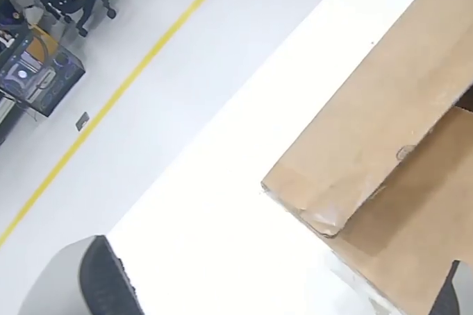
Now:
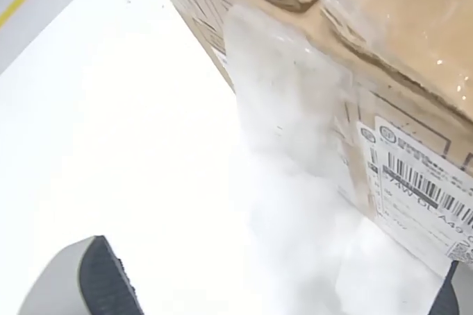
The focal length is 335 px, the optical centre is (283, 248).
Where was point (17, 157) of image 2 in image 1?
[156, 266]
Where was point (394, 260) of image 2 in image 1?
out of view
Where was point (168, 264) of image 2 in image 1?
out of view
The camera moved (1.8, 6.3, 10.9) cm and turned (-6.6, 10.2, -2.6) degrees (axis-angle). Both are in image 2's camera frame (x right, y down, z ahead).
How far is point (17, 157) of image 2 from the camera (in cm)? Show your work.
In image 1: (156, 266)
Lens distortion: too large to triangulate
Estimated depth ≈ 36.8 cm
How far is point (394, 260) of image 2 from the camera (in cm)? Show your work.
In image 1: out of view, so can't triangulate
Estimated depth ≈ 23.0 cm
